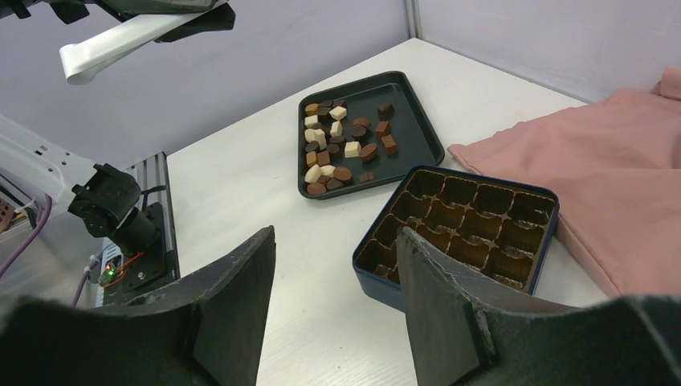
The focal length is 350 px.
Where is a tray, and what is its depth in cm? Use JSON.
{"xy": [384, 88], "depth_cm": 76.8}
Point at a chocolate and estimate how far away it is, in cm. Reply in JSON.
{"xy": [384, 128], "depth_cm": 63.5}
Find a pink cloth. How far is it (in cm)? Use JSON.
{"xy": [597, 152], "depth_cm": 43.6}
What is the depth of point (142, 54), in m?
0.717
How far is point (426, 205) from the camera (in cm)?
44.6
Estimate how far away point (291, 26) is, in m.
0.809
